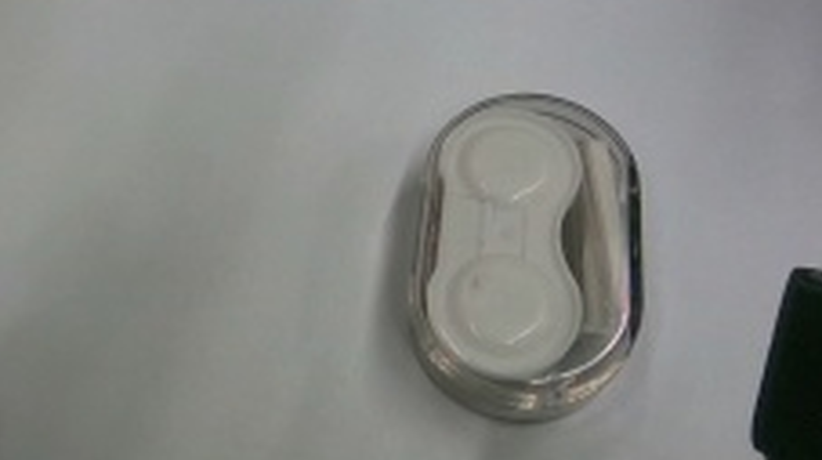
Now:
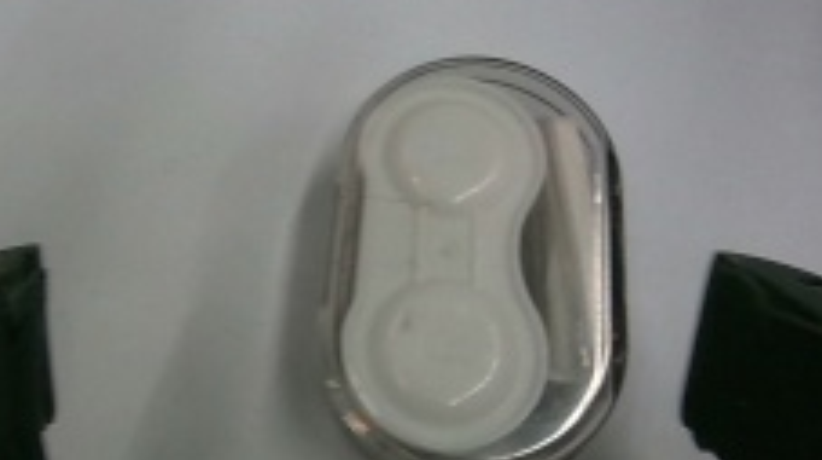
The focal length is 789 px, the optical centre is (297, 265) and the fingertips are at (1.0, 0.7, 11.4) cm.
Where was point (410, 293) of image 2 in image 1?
[478, 263]
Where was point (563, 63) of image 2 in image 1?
[597, 99]
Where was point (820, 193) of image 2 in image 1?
[814, 200]
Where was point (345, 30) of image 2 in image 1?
[426, 75]
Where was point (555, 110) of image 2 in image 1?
[590, 134]
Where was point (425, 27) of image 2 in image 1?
[489, 72]
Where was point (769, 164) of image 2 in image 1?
[770, 177]
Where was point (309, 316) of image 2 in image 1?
[401, 283]
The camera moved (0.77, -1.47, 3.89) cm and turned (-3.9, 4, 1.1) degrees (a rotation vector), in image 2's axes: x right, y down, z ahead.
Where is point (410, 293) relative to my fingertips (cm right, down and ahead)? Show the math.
Match in image 1: (478, 263)
Lens distortion: small
Without the rotation = (478, 263) rotated by (3.9, -4, -1.1) degrees = (421, 207)
Shift in y = 207 - 293 = -86 px
Pixels from centre = 207 - 265 = -58 px
Depth = (focal length · move down - pixels from centre · move ahead) / shift = (789 · (-1.47) - (-58) · 3.89) / (-86) = (-1159.83 - (-225.62)) / (-86) = -934.21 / (-86) = 10.9 cm
Right of the camera = (x - centre x) · depth / focal length = (410 - 297) · 10.9 / 789 = 1.6 cm
Down from the camera = (y - centre y) · depth / focal length = (293 - 265) · 10.9 / 789 = 0.4 cm
Offset = (right, down, depth) - fingertips = (1.6, 0.4, 10.9) - (1.0, 0.7, 11.4) = (0.6, -0.3, -0.5) cm
Between the fingers? yes
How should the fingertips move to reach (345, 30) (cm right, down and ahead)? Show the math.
Match in image 1: (426, 75)
Lens distortion: small
Without the rotation = (426, 75) rotated by (3.9, -4, -1.1) degrees = (368, 17)
Shift in x = 368 - 345 = 23 px
Pixels from centre = 368 - 297 = 71 px
Depth = (focal length · move right - pixels from centre · move ahead) / shift = (789 · 0.77 - 71 · 3.89) / 23 = (607.53 - 276.19) / 23 = 331.34 / 23 = 14.4 cm
Right of the camera = (x - centre x) · depth / focal length = (345 - 297) · 14.4 / 789 = 0.9 cm
Down from the camera = (y - centre y) · depth / focal length = (30 - 265) · 14.4 / 789 = -4.3 cm
Offset = (right, down, depth) - fingertips = (0.9, -4.3, 14.4) - (1.0, 0.7, 11.4) = (-0.1, -5.0, 3.0) cm
Between the fingers? no
